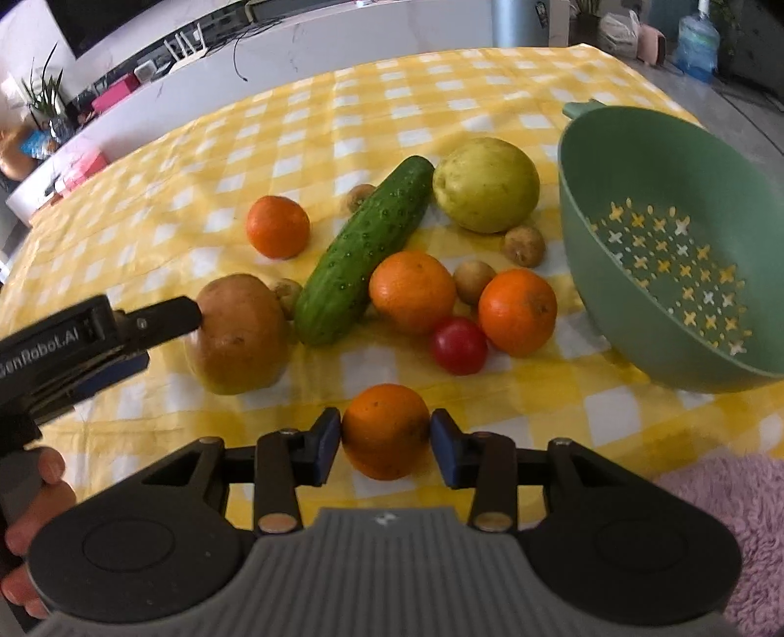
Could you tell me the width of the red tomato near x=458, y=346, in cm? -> 3.0 centimetres
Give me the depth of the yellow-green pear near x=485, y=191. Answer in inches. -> 7.7 inches
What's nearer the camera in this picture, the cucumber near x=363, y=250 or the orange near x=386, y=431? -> the orange
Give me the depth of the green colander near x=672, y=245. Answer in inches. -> 8.2 inches
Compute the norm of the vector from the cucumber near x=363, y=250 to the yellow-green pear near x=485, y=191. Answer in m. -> 0.078 metres
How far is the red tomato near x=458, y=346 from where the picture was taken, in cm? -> 17.9 centimetres
